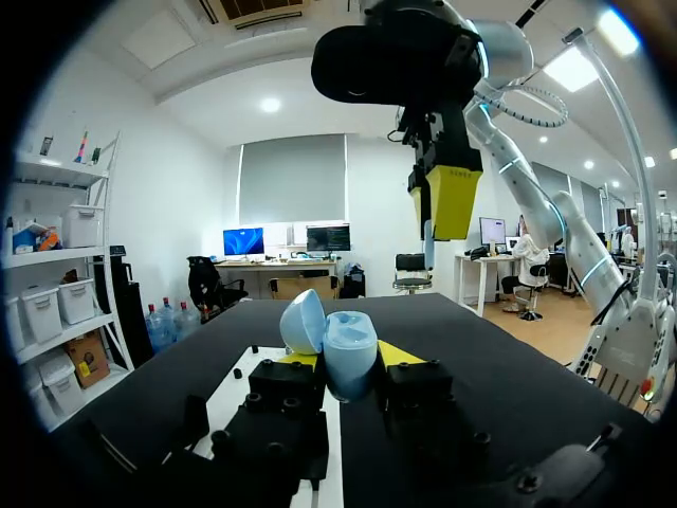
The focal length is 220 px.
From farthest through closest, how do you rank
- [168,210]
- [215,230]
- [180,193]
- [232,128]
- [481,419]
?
[215,230]
[232,128]
[180,193]
[168,210]
[481,419]

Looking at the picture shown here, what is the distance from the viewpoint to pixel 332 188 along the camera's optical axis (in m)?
2.707

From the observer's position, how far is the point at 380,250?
269.6 cm

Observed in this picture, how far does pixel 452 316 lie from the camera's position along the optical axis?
0.483 metres

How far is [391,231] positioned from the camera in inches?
106.25

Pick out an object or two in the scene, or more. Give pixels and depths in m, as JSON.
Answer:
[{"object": "light blue earbud case", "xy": [349, 341], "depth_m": 0.096}]

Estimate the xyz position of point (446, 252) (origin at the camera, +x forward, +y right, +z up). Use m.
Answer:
(2.656, 1.248, 0.076)

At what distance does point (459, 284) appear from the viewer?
257.7cm

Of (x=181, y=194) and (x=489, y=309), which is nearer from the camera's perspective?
(x=181, y=194)

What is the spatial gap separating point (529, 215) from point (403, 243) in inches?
88.39

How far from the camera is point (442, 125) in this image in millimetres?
94

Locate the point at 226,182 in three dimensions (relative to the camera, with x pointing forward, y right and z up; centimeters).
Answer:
(274.0, -176.1, 109.4)

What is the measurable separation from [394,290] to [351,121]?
219.0 centimetres

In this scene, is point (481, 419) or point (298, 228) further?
point (298, 228)

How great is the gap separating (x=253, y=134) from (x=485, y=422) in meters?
3.318

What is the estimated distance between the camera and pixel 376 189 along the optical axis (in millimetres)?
2693

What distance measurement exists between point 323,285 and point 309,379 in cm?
142.7

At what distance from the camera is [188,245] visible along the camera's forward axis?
6.950 ft
